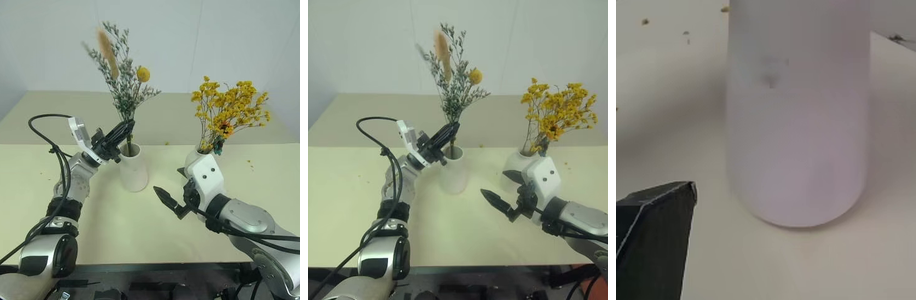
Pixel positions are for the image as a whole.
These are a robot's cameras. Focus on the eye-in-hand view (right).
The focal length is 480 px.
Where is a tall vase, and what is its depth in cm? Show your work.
Location: (799, 92)
Edges: (727, 76), (869, 78)
Span in the image = sqrt((869 - 727)^2 + (78 - 76)^2) = 142 px
Physical span: about 6.5 cm
Distance from the camera = focal length * physical span / span in the image = 480 * 6.5 / 142 = 22.0 cm
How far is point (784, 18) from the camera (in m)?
0.19
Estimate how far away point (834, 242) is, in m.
0.26
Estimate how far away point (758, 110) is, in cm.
21.9
